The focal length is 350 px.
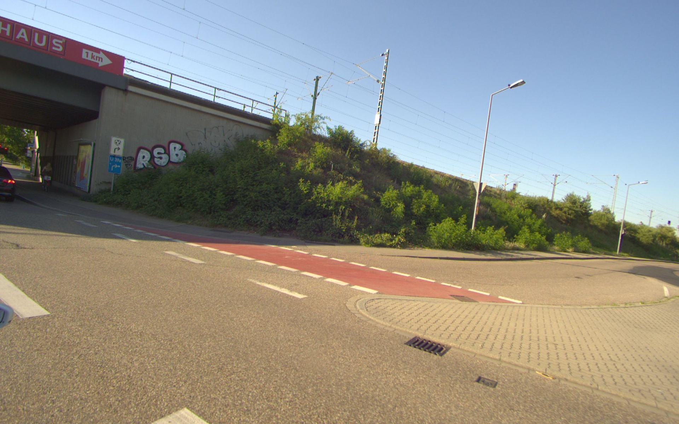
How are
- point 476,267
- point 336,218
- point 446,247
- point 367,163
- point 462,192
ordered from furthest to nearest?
point 462,192 > point 367,163 > point 446,247 > point 336,218 > point 476,267

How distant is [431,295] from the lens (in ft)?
24.9

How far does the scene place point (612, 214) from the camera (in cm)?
6170

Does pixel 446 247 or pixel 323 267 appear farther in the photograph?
pixel 446 247

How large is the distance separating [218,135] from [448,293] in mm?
19265

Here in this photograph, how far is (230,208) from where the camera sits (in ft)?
54.1

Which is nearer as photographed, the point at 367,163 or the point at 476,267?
the point at 476,267

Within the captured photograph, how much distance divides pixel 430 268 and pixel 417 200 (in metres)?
10.7

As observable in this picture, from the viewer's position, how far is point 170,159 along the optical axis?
834 inches

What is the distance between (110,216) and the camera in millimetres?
14364

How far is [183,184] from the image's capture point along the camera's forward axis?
1672 cm

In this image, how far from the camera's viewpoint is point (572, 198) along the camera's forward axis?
5209 cm

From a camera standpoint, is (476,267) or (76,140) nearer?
(476,267)

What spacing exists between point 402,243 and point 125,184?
1469cm

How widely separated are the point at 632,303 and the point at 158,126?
76.1 feet

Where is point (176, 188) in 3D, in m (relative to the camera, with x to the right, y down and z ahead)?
(-7.52, -1.44, 16.00)

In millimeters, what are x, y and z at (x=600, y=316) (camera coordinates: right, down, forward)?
(5871, 2064, 7900)

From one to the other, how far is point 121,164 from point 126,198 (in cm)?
229

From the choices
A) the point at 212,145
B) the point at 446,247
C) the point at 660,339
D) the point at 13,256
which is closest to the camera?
the point at 13,256

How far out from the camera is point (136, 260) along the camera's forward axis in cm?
709

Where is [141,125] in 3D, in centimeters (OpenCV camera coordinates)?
(-1145, -533, 2002)

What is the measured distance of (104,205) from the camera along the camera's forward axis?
1737cm

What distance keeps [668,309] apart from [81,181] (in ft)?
90.2
